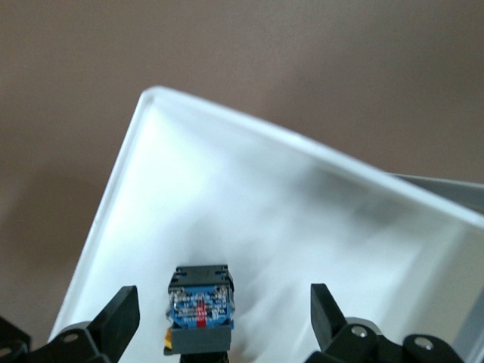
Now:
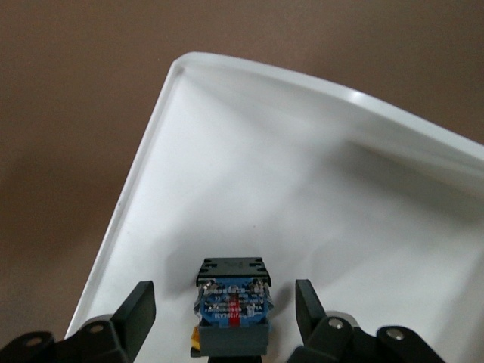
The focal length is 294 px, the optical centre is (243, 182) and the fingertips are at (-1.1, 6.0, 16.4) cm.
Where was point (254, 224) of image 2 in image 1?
[222, 237]
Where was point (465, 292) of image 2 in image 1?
[403, 286]
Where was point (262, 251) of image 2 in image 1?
[228, 259]
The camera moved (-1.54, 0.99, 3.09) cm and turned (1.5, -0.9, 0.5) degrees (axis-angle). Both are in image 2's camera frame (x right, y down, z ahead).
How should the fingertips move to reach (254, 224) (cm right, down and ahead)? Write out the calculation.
Same point in image 1: (222, 237)
Lens distortion: small
Corrected for the turn = (222, 237) rotated by (-1.5, 0.9, -0.5) degrees = (227, 245)
Shift in x = 227 − 254 = -27 px
Pixels from centre = 227 − 243 = -16 px
Depth = (focal length × move right − pixels from centre × move ahead) / shift = (294 × (-1.54) − (-16) × 3.09) / (-27) = (-452.76 − (-49.44)) / (-27) = -403.32 / (-27) = 14.9 cm
Right of the camera = (x − centre x) × depth / focal length = (254 − 243) × 14.9 / 294 = 0.6 cm
Down from the camera = (y − centre y) × depth / focal length = (224 − 182) × 14.9 / 294 = 2.1 cm
Offset = (right, down, depth) − fingertips = (0.6, 2.1, 14.9) − (-1.1, 6.0, 16.4) = (1.7, -3.9, -1.5) cm
Is that point where the fingertips would close? no
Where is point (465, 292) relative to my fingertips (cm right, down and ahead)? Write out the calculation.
Same point in image 1: (403, 286)
Lens distortion: small
Corrected for the turn = (403, 286) rotated by (-1.5, 0.9, -0.5) degrees = (412, 294)
Shift in x = 412 − 465 = -53 px
Pixels from centre = 412 − 243 = 169 px
Depth = (focal length × move right − pixels from centre × move ahead) / shift = (294 × (-1.54) − 169 × 3.09) / (-53) = (-452.76 − 522.21) / (-53) = -974.97 / (-53) = 18.4 cm
Right of the camera ≈ 14.1 cm
Down from the camera ≈ 7.0 cm
Offset = (right, down, depth) − fingertips = (14.1, 7.0, 18.4) − (-1.1, 6.0, 16.4) = (15.2, 1.0, 2.0) cm
Is that point where the fingertips would close? no
